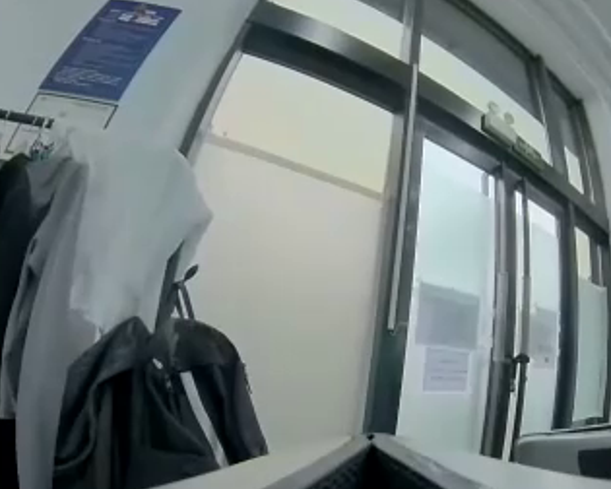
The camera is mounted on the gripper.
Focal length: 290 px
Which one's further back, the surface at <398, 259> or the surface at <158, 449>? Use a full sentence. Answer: Of the surface at <398, 259> and the surface at <158, 449>, the more remote from the camera is the surface at <398, 259>.
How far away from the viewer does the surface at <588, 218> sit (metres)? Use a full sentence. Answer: From the viewpoint of this photo, the surface at <588, 218> is 1.95 m away.
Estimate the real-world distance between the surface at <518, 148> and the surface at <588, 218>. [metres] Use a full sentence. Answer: The distance separating the surface at <518, 148> and the surface at <588, 218> is roughly 1.22 m.
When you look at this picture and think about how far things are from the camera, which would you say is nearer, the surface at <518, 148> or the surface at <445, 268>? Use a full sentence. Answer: Comparing the surface at <518, 148> and the surface at <445, 268>, the smaller distance from the camera belongs to the surface at <445, 268>.
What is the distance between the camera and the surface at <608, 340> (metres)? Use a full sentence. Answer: Along the camera's viewing axis, the surface at <608, 340> is 1.78 m out.
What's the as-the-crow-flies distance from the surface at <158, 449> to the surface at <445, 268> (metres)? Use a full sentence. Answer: The surface at <445, 268> lies at a distance from the surface at <158, 449> of about 1.39 m.
